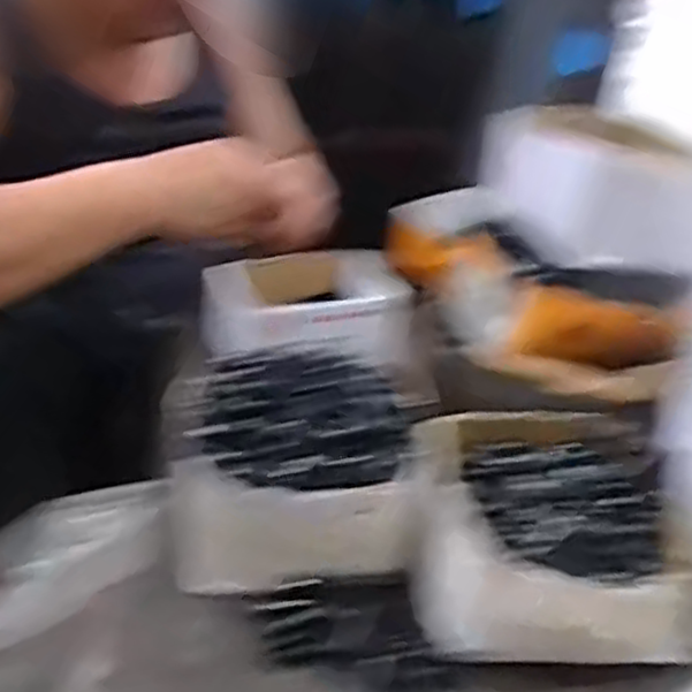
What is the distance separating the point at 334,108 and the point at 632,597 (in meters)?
1.39

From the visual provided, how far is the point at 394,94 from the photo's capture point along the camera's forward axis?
167.8 cm

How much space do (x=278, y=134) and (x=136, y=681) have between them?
706mm

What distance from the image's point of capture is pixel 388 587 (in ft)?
1.66

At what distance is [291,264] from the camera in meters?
0.69

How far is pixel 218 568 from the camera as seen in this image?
1.642ft

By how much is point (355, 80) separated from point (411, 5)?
0.18 metres

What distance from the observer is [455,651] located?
0.47 meters

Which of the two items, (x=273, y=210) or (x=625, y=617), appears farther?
(x=273, y=210)

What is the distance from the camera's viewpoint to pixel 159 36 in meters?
0.93

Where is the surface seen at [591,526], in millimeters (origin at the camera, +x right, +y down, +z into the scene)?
(137, 101, 492)

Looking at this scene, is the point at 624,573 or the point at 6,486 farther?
the point at 6,486

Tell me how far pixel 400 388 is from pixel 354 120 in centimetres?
122.2

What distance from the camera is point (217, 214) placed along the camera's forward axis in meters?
0.86

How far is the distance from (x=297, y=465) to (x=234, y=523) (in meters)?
0.05

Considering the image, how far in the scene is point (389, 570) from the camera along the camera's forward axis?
513 millimetres

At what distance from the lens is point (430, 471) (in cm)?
51.0

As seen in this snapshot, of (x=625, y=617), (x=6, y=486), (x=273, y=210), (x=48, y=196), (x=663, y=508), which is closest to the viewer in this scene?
(x=625, y=617)

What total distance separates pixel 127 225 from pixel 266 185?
0.15 meters

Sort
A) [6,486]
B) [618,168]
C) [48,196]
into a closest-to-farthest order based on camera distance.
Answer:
1. [618,168]
2. [48,196]
3. [6,486]

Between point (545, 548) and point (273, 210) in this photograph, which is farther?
point (273, 210)

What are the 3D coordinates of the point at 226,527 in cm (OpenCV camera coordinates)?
(-6.7, 10.2, 48.6)

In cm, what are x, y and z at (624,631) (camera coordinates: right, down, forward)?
(14.6, 14.9, 46.1)
